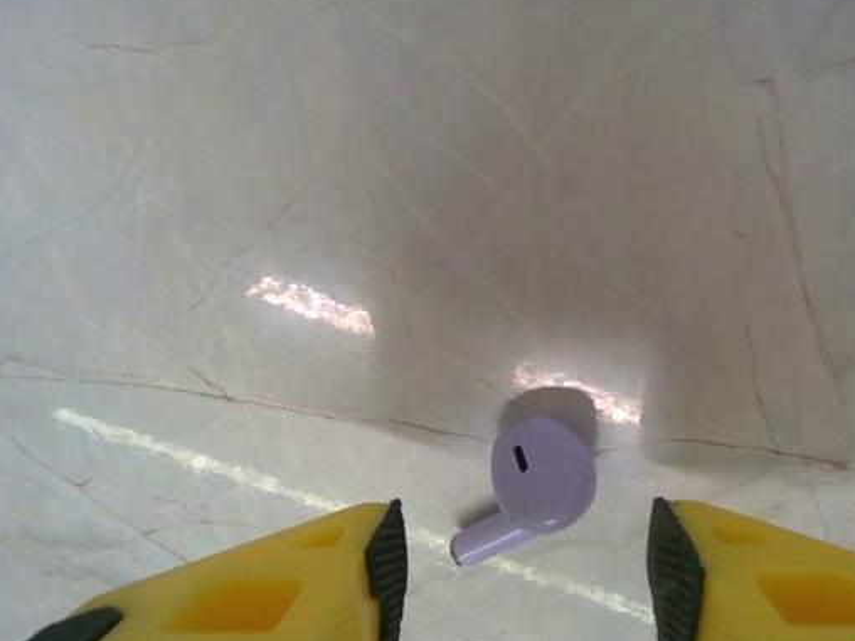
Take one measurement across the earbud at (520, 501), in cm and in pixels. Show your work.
Physical size ≈ 1.5 cm
Opposite edges: (495, 439), (534, 536)
Apparent size = sqrt((534 - 495)^2 + (536 - 439)^2) = 105 px
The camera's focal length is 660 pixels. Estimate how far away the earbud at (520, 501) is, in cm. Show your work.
Distance = focal length * physical size / apparent size = 660 * 1.5 / 105 = 9.4 cm
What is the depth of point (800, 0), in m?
0.074
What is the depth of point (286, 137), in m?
0.087
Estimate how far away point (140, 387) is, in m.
0.108
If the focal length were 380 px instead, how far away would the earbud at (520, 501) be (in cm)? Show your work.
Distance = focal length * physical size / apparent size = 380 * 1.5 / 105 = 5.4 cm
